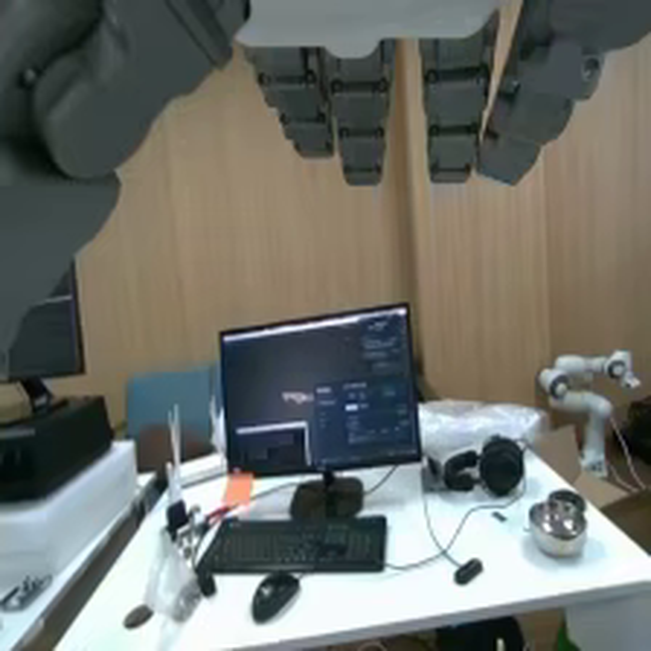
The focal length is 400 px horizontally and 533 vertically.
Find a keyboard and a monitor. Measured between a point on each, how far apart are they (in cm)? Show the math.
Keyboard: pixel (341, 544), depth ~ 94.0 cm
Monitor: pixel (326, 396), depth ~ 111.0 cm
Offset in the image plane ~ 24.4 cm
Depth offset = 111.0 - 94.0 = 17.0 cm
Distance = sqrt(offset in the image plane**2 + depth offset**2) = sqrt(24.4**2 + 17.0**2) = 29.7 cm
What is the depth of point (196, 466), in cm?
140.9
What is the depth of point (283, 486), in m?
1.240
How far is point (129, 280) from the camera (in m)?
2.826
